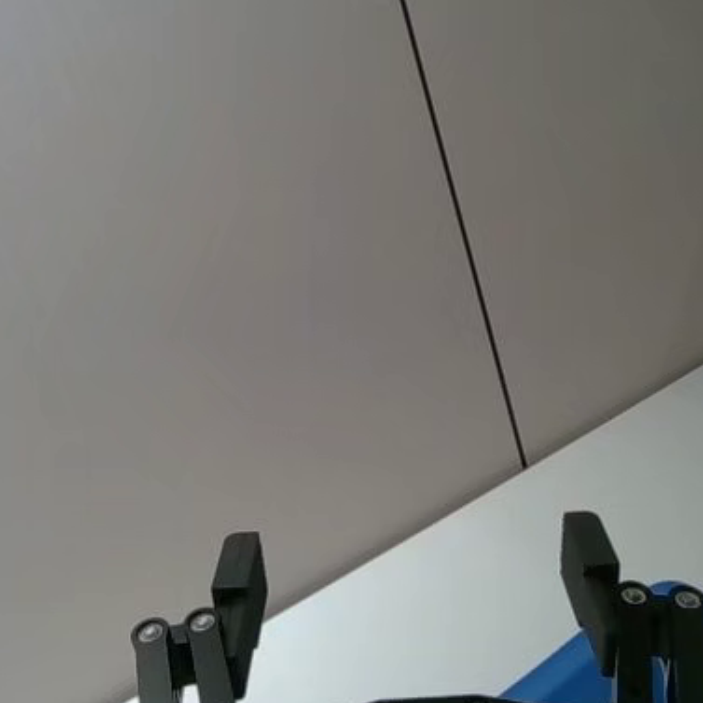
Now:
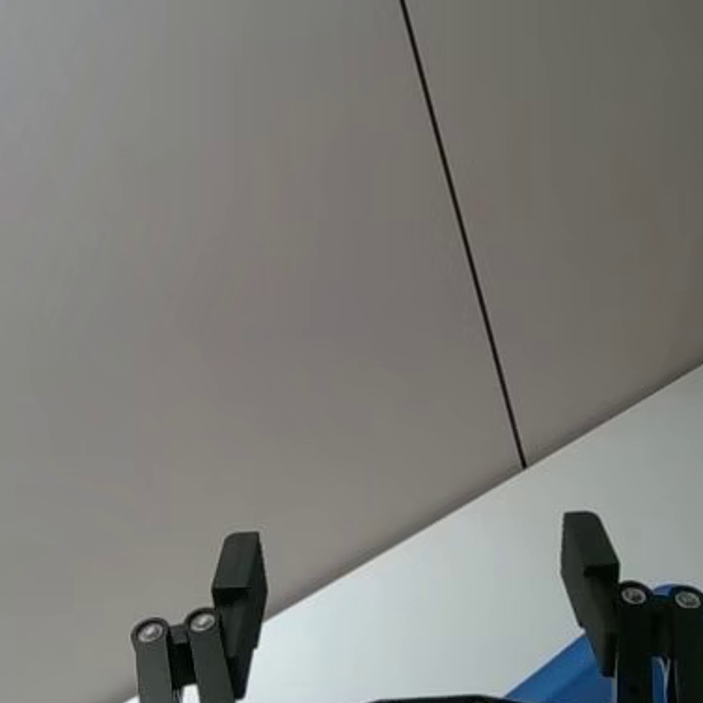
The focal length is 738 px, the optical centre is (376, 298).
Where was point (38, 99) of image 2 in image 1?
[39, 99]
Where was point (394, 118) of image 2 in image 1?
[394, 118]
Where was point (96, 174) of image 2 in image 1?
[96, 173]
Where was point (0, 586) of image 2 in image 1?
[1, 585]
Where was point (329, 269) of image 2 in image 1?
[329, 269]
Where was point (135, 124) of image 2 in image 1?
[135, 123]
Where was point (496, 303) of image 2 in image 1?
[497, 302]
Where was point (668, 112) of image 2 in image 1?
[668, 113]
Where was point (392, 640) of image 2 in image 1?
[392, 639]
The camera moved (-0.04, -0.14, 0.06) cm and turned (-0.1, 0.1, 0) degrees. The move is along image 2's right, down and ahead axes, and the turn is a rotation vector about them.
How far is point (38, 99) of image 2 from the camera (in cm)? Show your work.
In image 1: (39, 99)
Lens distortion: small
Without the rotation = (39, 99) rotated by (0.1, -0.1, 0) degrees = (37, 97)
Shift in y = 97 - 99 = -2 px, too small to triangulate
Estimated depth ~ 41.6 cm
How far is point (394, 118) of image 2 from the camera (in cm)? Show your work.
In image 1: (394, 118)
Lens distortion: small
Without the rotation = (394, 118) rotated by (0.1, -0.1, 0) degrees = (393, 117)
Shift in x = 393 - 394 = -1 px, too small to triangulate
Estimated depth ~ 51.5 cm
